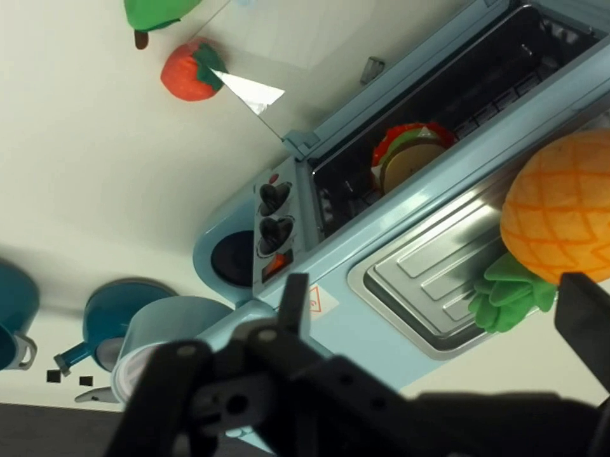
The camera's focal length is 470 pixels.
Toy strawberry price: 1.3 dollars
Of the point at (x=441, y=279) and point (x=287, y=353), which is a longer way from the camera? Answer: the point at (x=441, y=279)
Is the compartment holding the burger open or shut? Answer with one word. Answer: Open
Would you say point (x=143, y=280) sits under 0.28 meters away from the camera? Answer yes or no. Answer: no
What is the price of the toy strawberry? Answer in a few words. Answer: 1.3 dollars
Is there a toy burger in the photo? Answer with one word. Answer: Yes
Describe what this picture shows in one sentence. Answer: A black robot gripper is above a light blue toaster-oven appliance with a toy burger inside and a plush pineapple on top, with a toy strawberry and teal cups on the white surface nearby.
